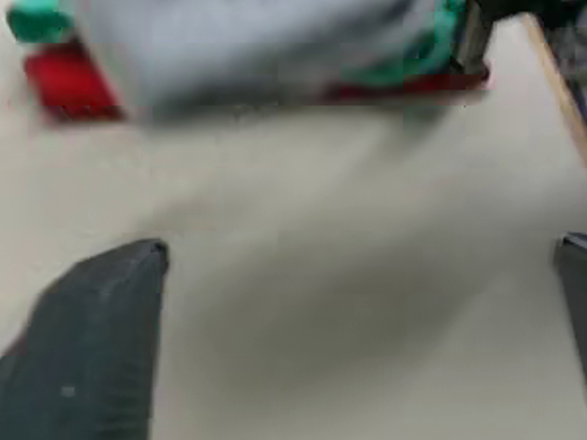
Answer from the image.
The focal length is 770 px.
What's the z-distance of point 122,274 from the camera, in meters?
0.081 m.
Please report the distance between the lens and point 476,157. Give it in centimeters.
The depth is 35.2 cm.
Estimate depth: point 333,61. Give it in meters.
I'd say 0.221 m.
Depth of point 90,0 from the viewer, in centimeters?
That's 20.8 cm.
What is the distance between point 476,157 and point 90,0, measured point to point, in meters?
Estimated: 0.202 m.
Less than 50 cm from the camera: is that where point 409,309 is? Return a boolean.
true
